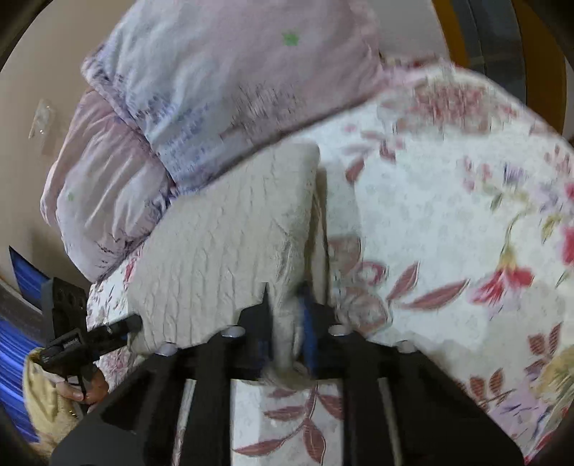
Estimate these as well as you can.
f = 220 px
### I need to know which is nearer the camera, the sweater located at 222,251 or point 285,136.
The sweater located at 222,251.

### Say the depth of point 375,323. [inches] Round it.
5 inches.

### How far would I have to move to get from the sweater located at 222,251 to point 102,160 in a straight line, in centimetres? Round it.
36 centimetres.

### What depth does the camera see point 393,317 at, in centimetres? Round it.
12 centimetres.

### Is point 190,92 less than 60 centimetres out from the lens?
Yes.

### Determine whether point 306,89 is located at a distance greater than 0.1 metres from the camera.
Yes.

